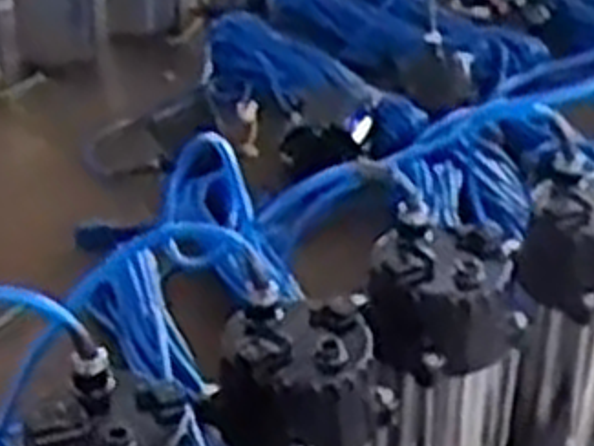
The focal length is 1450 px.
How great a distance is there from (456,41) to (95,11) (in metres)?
0.498

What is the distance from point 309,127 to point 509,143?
0.653 feet

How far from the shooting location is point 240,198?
1007mm

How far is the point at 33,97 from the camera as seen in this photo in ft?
5.404

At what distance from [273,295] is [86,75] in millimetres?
871

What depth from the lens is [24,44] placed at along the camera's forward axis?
1867 mm

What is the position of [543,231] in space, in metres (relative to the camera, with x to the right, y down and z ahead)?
(0.166, 0.006, 0.982)

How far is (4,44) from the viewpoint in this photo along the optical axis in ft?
5.857

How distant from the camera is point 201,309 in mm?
1238

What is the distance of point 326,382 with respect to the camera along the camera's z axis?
0.815 metres

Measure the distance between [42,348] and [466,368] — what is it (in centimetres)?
26.7

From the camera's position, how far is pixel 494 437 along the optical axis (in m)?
0.991

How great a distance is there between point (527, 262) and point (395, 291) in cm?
13.6

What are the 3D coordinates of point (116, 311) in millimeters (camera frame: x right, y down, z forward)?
(-151, 74, 1206)

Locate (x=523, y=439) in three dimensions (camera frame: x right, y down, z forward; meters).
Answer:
(0.167, 0.159, 1.059)

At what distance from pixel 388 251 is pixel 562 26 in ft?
3.368

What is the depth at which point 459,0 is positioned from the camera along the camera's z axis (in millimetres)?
1824

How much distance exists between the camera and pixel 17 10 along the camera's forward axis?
1792mm
